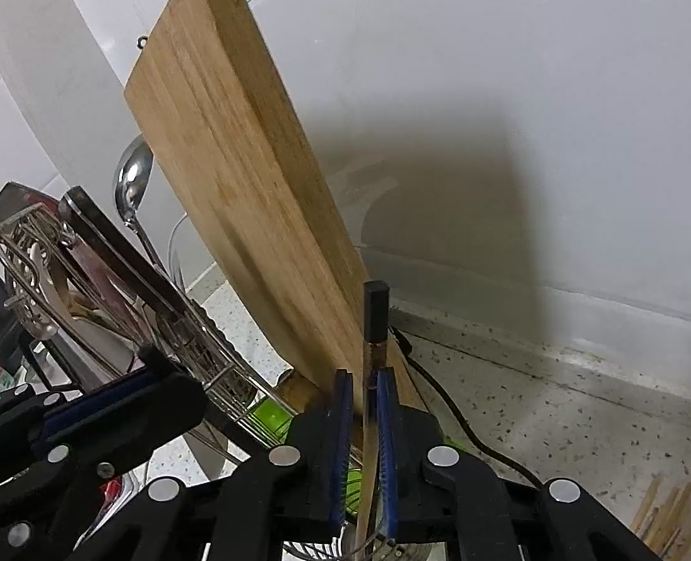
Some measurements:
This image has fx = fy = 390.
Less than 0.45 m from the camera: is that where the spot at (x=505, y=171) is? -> Yes.
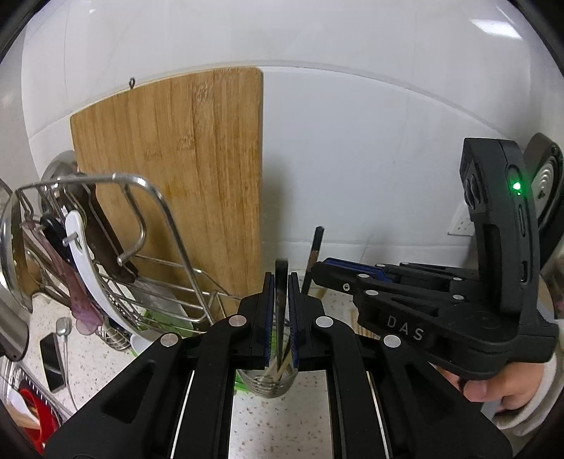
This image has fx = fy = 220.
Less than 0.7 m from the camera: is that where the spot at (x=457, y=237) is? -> Yes.
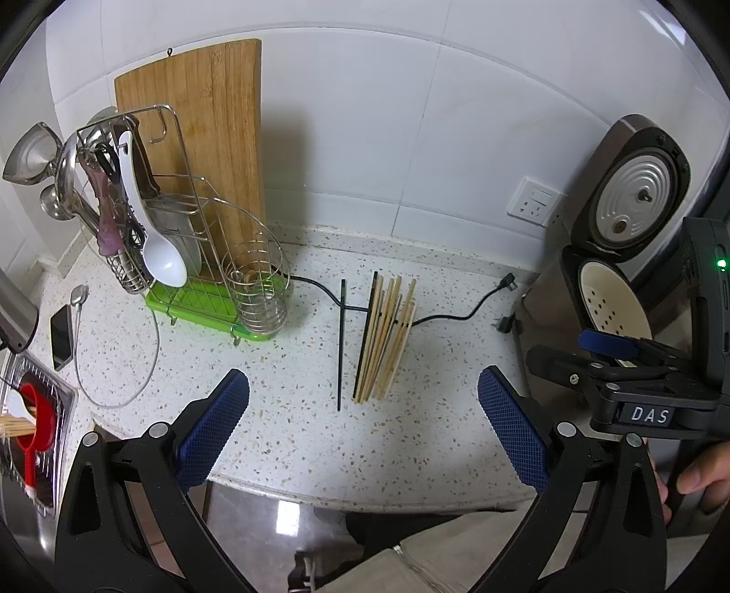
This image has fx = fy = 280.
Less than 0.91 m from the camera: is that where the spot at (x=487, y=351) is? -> Yes.
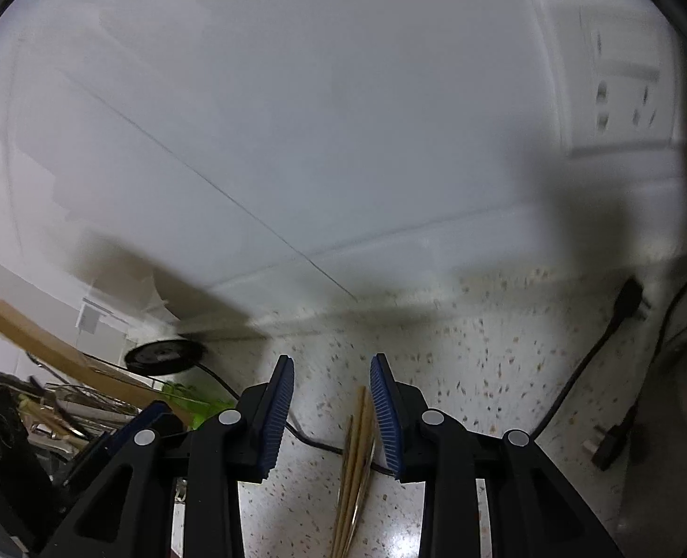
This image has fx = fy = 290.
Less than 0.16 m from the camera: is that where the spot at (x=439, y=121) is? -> Yes.
